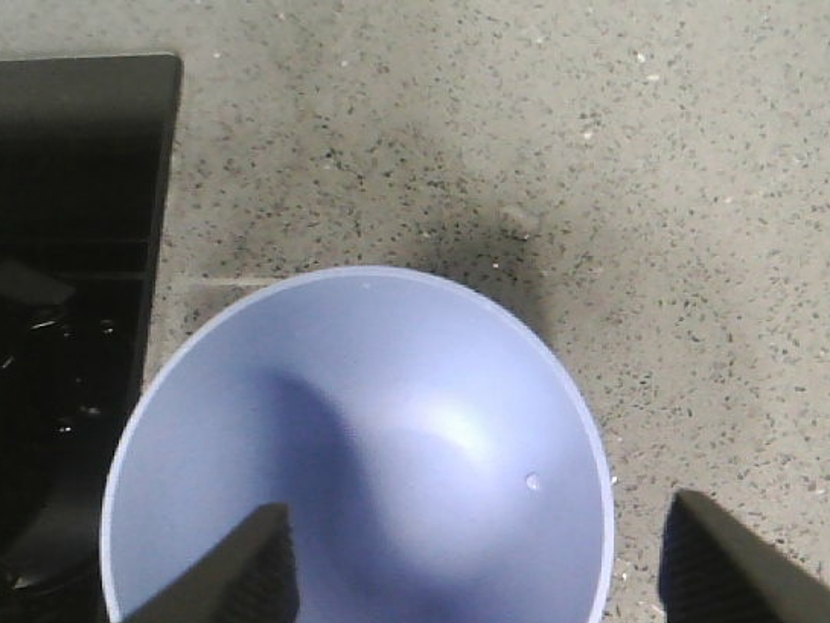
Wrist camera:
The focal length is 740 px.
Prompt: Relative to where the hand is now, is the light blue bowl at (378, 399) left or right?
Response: left

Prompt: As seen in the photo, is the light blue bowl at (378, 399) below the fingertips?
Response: no

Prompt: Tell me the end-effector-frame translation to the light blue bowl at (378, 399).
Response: left: 3.8 centimeters, down: 4.4 centimeters and forward: 15.6 centimeters

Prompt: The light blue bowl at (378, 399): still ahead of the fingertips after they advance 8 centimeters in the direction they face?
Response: yes

